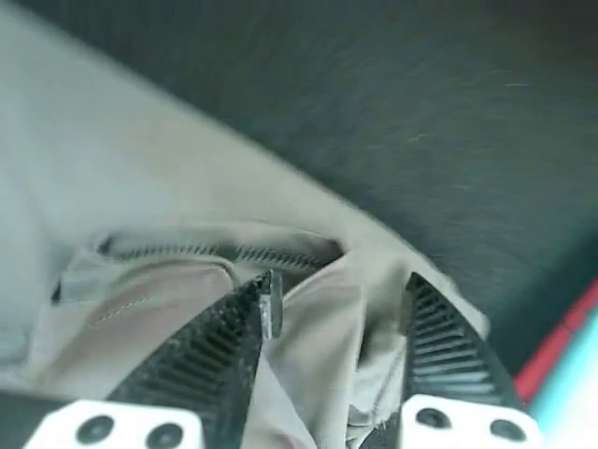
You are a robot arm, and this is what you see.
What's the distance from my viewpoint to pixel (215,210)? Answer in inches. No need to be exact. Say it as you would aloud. six inches
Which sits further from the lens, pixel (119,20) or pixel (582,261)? pixel (582,261)
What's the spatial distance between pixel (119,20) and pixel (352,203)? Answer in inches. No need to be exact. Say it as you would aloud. five inches
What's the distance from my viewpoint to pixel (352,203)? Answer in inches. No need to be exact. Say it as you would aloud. seven inches
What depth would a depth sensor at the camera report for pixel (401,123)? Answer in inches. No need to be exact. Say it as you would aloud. seven inches
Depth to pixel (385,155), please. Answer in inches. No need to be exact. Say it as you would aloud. seven inches
